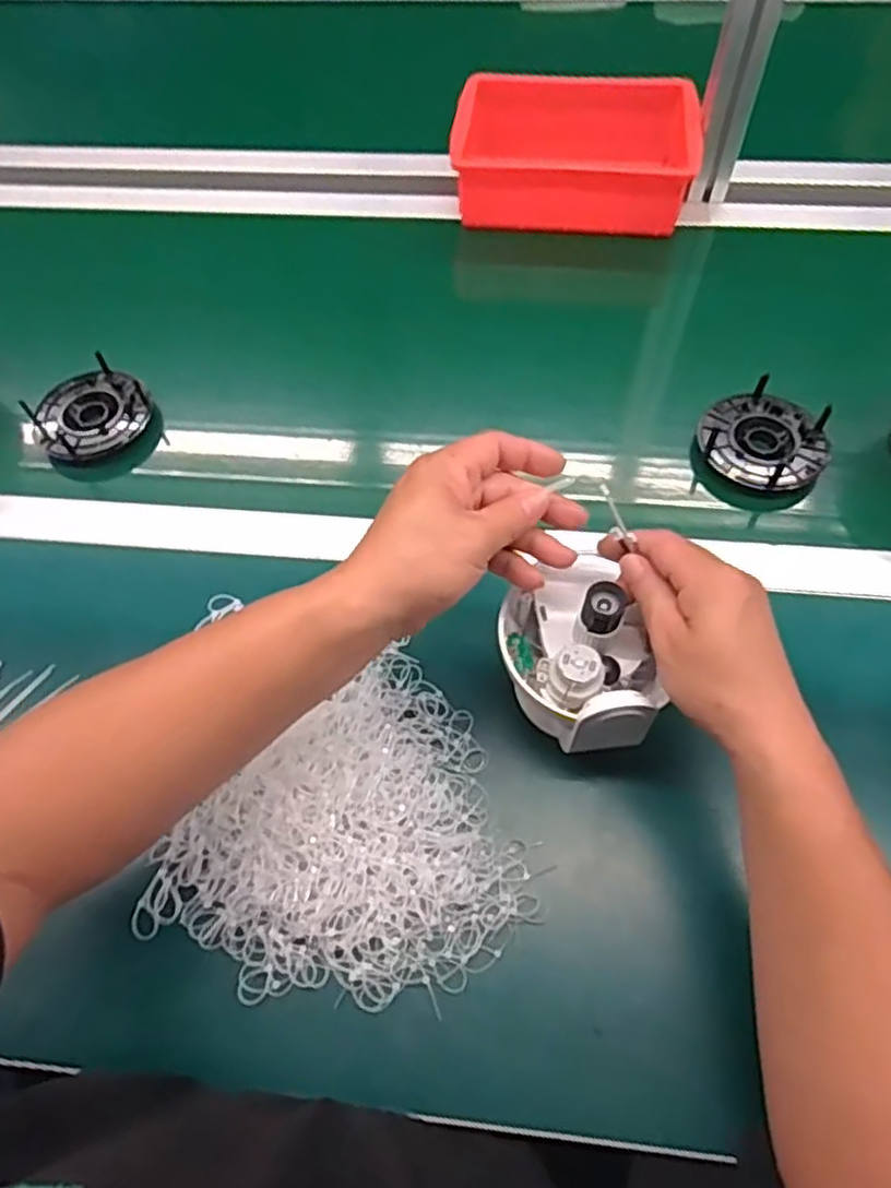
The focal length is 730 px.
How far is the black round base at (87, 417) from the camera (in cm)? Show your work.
Edges: (40, 446), (141, 383)
Real size ≈ 10.5 cm
Size in pixels = √((141 − 40)² + (446 − 383)²) = 119 px
Distance = focal length × real size / size in pixels = 730 × 10.5 / 119 = 64.4 cm
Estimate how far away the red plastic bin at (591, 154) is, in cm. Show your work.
Edges: (448, 151), (702, 159)
Real size ≈ 26.8 cm
Size in pixels = √((702 − 448)² + (159 − 151)²) = 254 px
Distance = focal length × real size / size in pixels = 730 × 26.8 / 254 = 77.0 cm
